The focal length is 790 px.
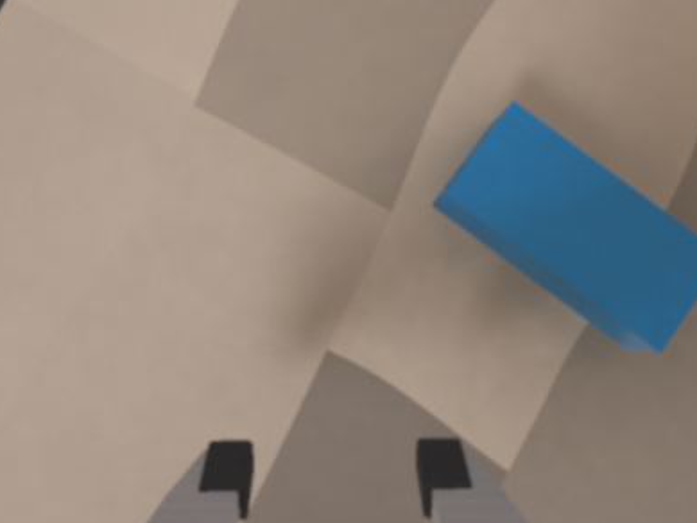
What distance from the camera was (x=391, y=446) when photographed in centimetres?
19.0

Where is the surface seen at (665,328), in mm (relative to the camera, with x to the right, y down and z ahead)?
(70, 15, 177)

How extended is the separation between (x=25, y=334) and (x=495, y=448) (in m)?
0.115

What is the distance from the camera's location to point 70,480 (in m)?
0.185

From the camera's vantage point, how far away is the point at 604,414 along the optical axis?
19.4cm

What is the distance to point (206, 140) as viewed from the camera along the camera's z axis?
193 mm

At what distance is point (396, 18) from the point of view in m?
0.197

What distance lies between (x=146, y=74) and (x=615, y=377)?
13.6 cm

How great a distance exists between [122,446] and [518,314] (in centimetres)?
10.0

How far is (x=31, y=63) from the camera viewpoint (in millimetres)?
191

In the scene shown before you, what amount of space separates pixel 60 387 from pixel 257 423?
4.7cm

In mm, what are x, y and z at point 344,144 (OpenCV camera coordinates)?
(-1, -29, 195)

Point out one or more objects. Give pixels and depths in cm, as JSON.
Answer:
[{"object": "block", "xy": [579, 231], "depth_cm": 17.7}]

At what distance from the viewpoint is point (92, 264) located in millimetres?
189

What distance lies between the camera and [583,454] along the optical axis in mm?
193
